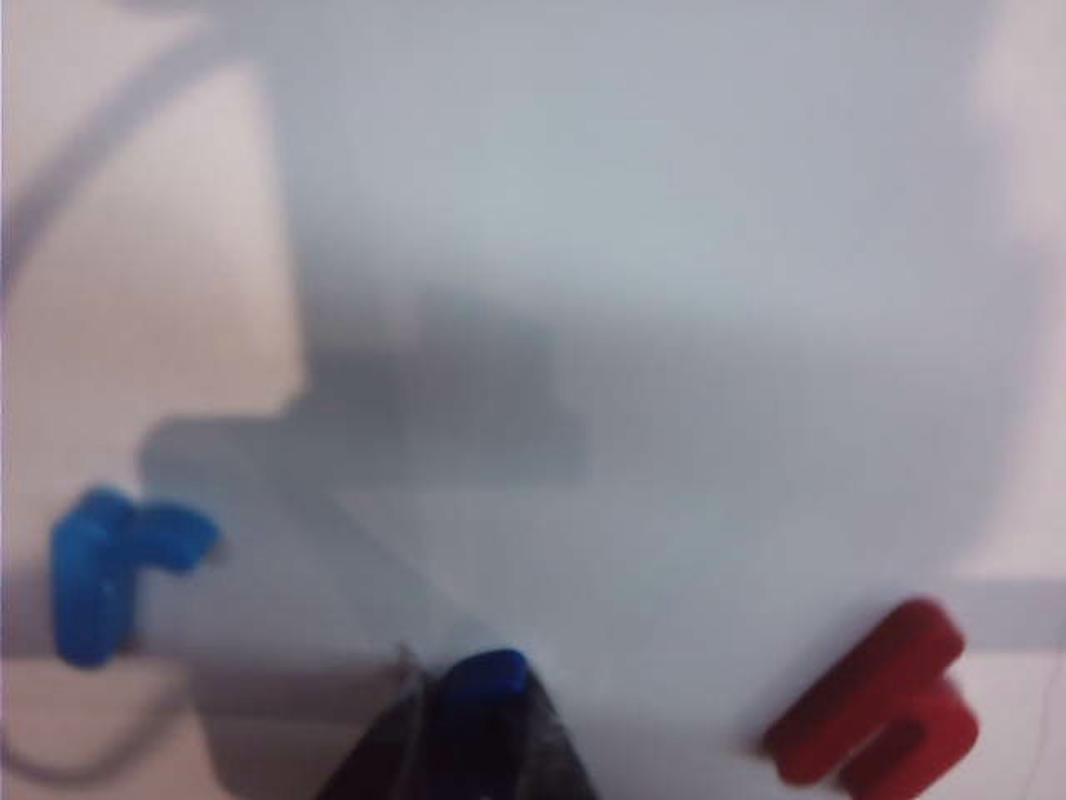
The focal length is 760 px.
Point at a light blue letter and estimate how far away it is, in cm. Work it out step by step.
Pixel: (109, 559)
Edges: (52, 627), (166, 501)
Size in pixels = √((166 − 52)² + (627 − 501)²) = 170 px
Real size ≈ 2.0 cm
Depth = focal length × real size / size in pixels = 760 × 2.0 / 170 = 8.9 cm
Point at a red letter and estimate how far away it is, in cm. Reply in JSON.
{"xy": [875, 709], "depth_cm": 9.6}
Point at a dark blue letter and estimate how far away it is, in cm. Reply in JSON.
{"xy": [485, 675], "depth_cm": 9.4}
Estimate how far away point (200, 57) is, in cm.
6.7
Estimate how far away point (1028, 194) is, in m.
0.07
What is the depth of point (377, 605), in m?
0.09
